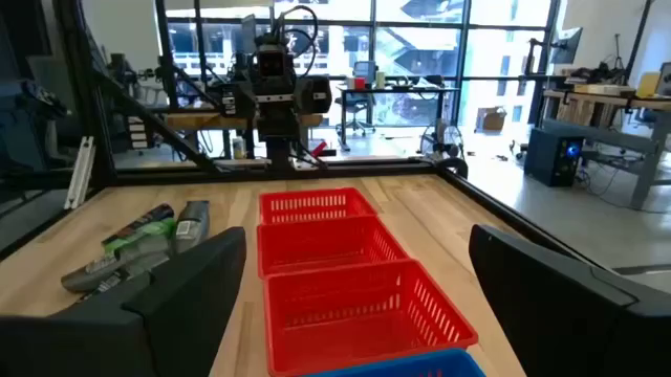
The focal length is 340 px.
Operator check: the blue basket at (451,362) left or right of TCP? right
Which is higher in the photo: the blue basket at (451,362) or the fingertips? the fingertips
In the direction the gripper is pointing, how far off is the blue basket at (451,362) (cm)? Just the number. 7.7
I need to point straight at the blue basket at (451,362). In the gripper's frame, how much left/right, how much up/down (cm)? 6.9 right, 13.6 down
